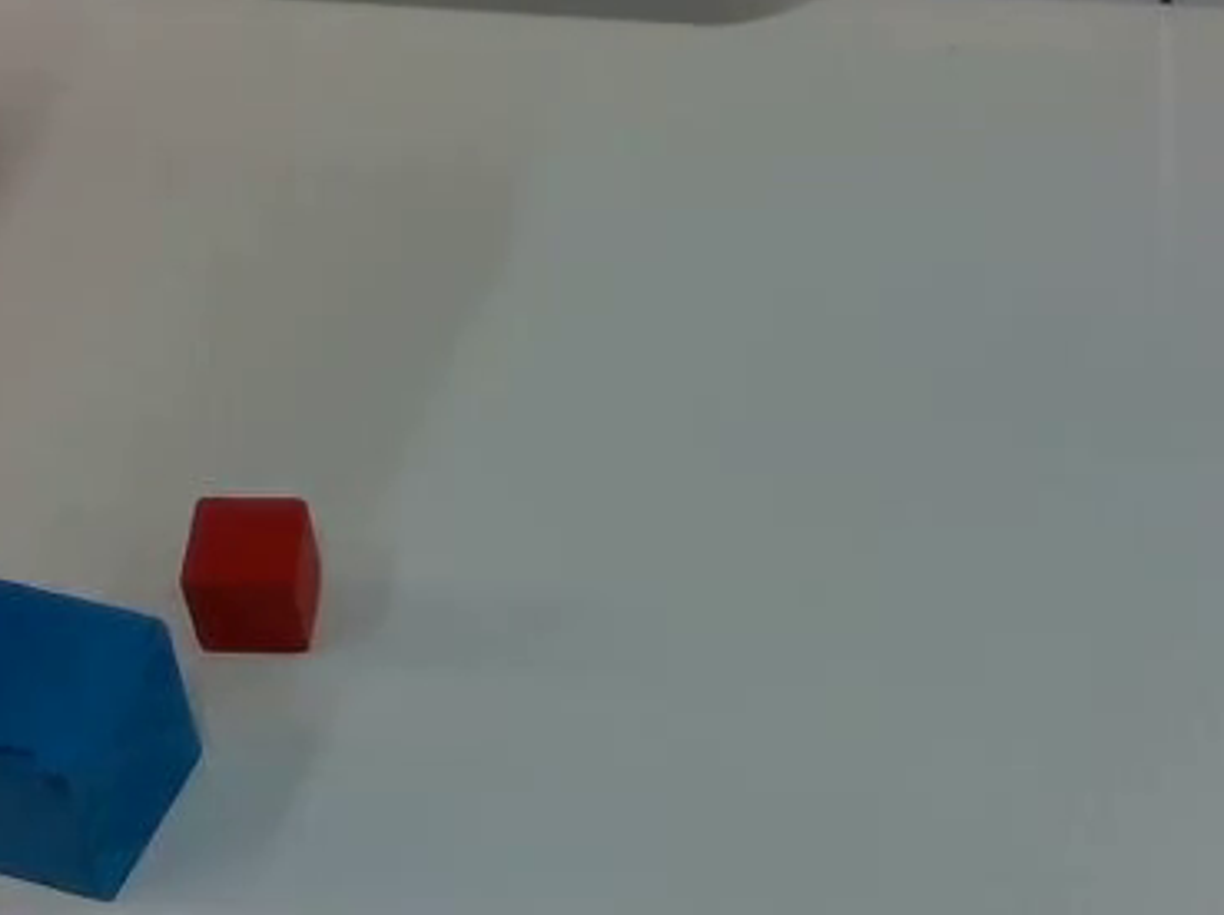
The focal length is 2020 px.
Q1. I'm curious how wide the small red block located at (250, 578) is. Measure in centimeters. Digits only.
A1. 3.5

Q2. I want to know how far the large blue block located at (34, 737) is from the camera. Measure in centimeters. Digits only.
A2. 45.4

